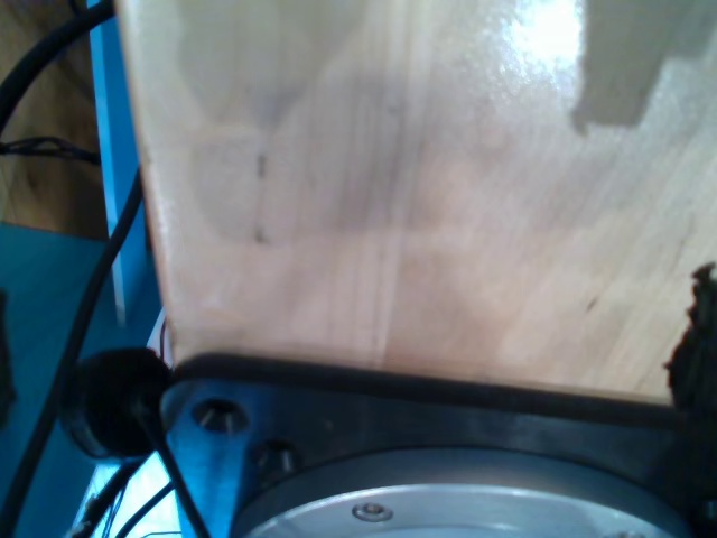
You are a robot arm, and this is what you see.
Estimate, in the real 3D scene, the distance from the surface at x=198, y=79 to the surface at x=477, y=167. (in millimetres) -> 43 millimetres
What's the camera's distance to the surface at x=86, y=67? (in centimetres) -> 102.0 centimetres
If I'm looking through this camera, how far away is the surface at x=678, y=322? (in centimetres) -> 12.1 centimetres
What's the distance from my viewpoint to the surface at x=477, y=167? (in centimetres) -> 10.3 centimetres
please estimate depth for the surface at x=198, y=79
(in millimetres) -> 97 millimetres
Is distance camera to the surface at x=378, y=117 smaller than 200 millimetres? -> Yep
